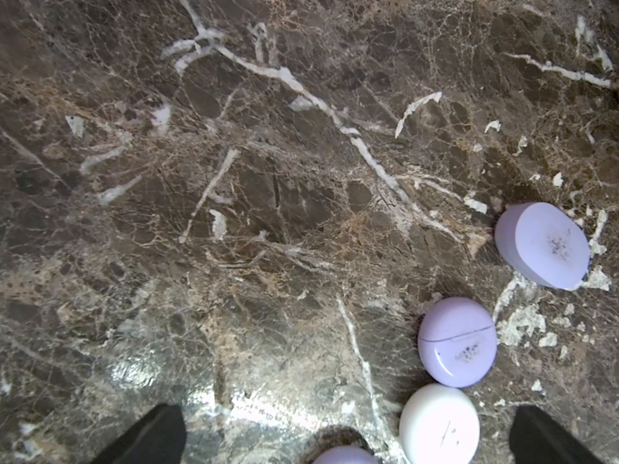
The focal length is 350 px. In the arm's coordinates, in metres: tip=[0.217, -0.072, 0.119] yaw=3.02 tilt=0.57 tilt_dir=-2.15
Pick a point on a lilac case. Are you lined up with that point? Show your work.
Lilac case: pixel (456, 341)
Spot straight below the gripper: (294, 327)
Error right in the picture ~ 0.091 m
Error up in the picture ~ -0.008 m
Picture right, in the arm's axes = (cos(yaw), sin(yaw)) = (cos(3.02), sin(3.02)) = (-0.993, 0.121)
Picture up, in the arm's axes = (-sin(yaw), cos(yaw)) = (-0.121, -0.993)
Move = error right * picture right + error up * picture up = 0.091 * (-0.993, 0.121) + (-0.008) * (-0.121, -0.993) = (-0.089, 0.019) m
New position = tip + move = (0.217, -0.072) + (-0.089, 0.019) = (0.128, -0.053) m
Length of the move = sqrt((-0.089)**2 + 0.019**2) = 0.091 m
Lined up (within 0.02 m)? 0.091 >= 0.02, so no
